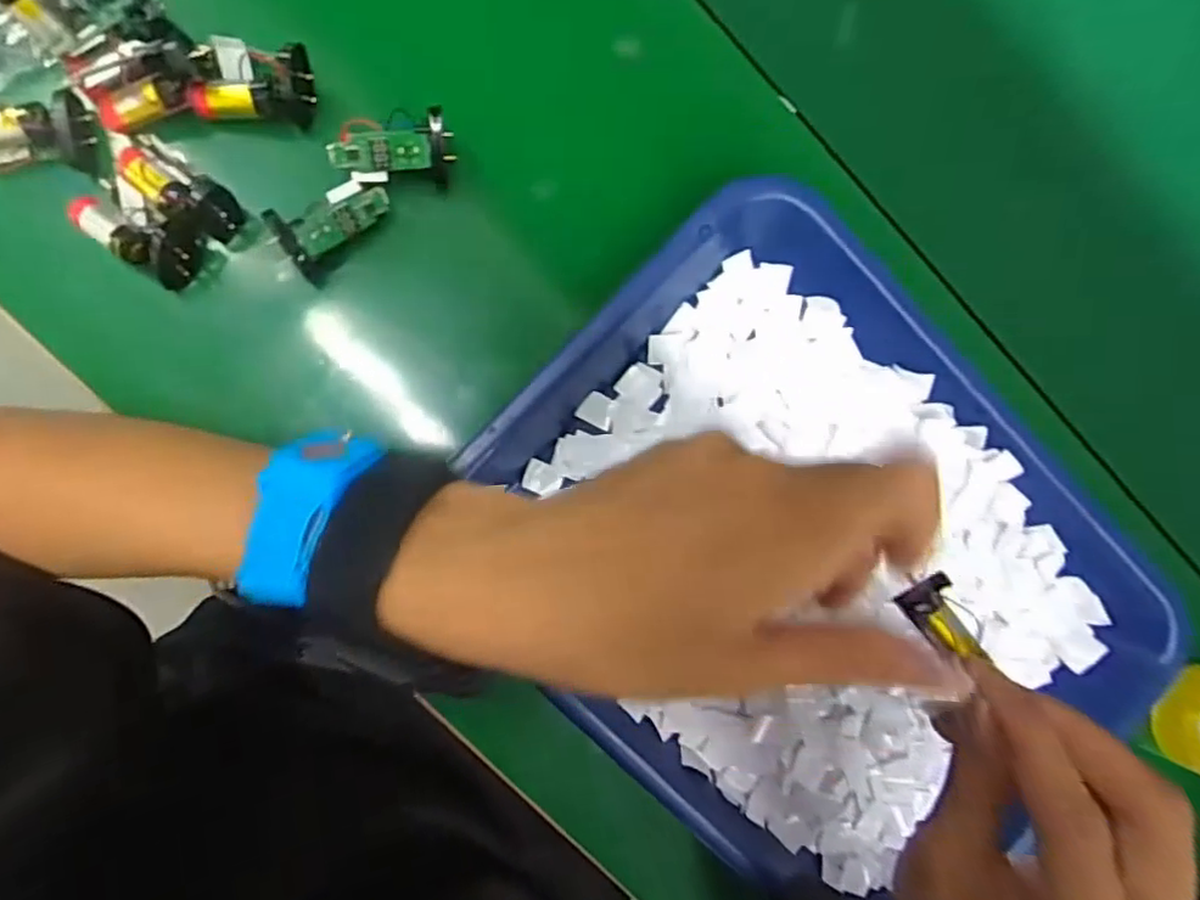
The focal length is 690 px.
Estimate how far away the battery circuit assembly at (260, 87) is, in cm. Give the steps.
Endpoints: (187, 93), (318, 103)
True span: about 5.8 cm
Apparent span = sqrt((318 - 187)^2 + (103 - 93)^2) = 131 px
Depth = focal length * true span / apparent span = 690 * 5.8 / 131 = 30.5 cm
